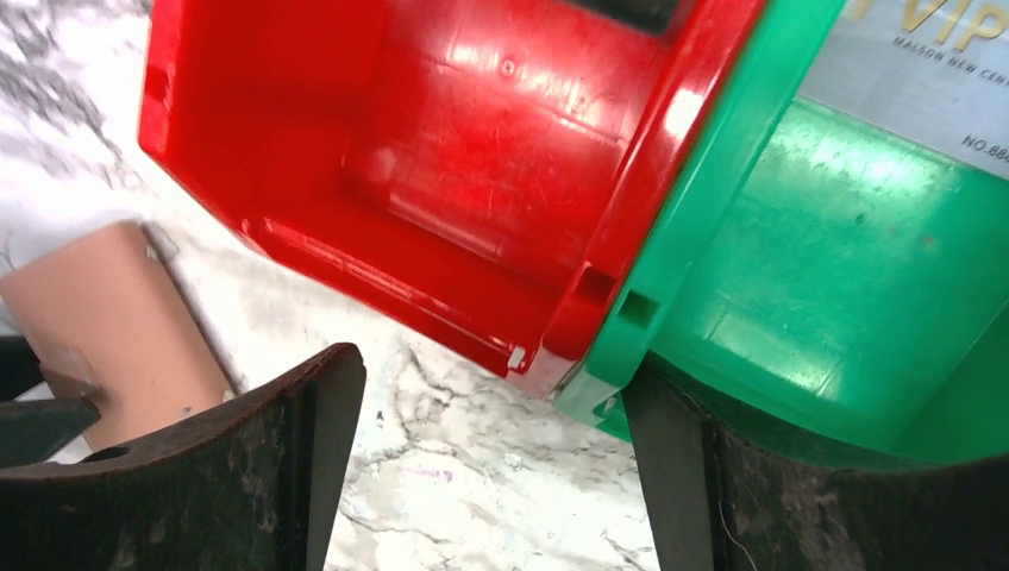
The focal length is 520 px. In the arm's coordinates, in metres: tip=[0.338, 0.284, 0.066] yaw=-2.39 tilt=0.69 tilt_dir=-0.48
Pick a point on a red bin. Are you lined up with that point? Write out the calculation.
Red bin: at (477, 143)
Where the gripper would land if it went straight down: (528, 311)
Gap right in the picture ≈ -0.016 m
Gap up in the picture ≈ 0.060 m
Picture right, in the arm's axes = (cos(yaw), sin(yaw)) = (cos(-2.39), sin(-2.39)) = (-0.731, -0.683)
Picture up, in the arm's axes = (-sin(yaw), cos(yaw)) = (0.683, -0.731)
Move = gap right * picture right + gap up * picture up = -0.016 * (-0.731, -0.683) + 0.060 * (0.683, -0.731) = (0.053, -0.033) m
Goal = tip + move = (0.338, 0.284) + (0.053, -0.033) = (0.391, 0.251) m
Length of the move = sqrt(0.053^2 + (-0.033)^2) = 0.062 m
Lined up (within 0.02 m)? 0.062 >= 0.02, so no
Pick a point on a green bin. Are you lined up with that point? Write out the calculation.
Green bin: at (833, 274)
Where the gripper would land if it went straight down: (528, 311)
Gap right in the picture ≈ 0.098 m
Gap up in the picture ≈ 0.019 m
Picture right, in the arm's axes = (cos(yaw), sin(yaw)) = (cos(-2.39), sin(-2.39)) = (-0.731, -0.683)
Picture up, in the arm's axes = (-sin(yaw), cos(yaw)) = (0.683, -0.731)
Move = gap right * picture right + gap up * picture up = 0.098 * (-0.731, -0.683) + 0.019 * (0.683, -0.731) = (-0.059, -0.081) m
Goal = tip + move = (0.338, 0.284) + (-0.059, -0.081) = (0.279, 0.203) m
Length of the move = sqrt((-0.059)^2 + (-0.081)^2) = 0.100 m
Lined up (within 0.02 m)? 0.100 >= 0.02, so no
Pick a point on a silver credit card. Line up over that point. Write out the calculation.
Silver credit card: at (921, 70)
Where the gripper would land if it went straight down: (528, 311)
Gap right in the picture ≈ 0.113 m
Gap up in the picture ≈ 0.077 m
Picture right, in the arm's axes = (cos(yaw), sin(yaw)) = (cos(-2.39), sin(-2.39)) = (-0.731, -0.683)
Picture up, in the arm's axes = (-sin(yaw), cos(yaw)) = (0.683, -0.731)
Move = gap right * picture right + gap up * picture up = 0.113 * (-0.731, -0.683) + 0.077 * (0.683, -0.731) = (-0.030, -0.133) m
Goal = tip + move = (0.338, 0.284) + (-0.030, -0.133) = (0.308, 0.151) m
Length of the move = sqrt((-0.030)^2 + (-0.133)^2) = 0.136 m
Lined up to begin with (within 0.02 m)? 0.136 >= 0.02, so no
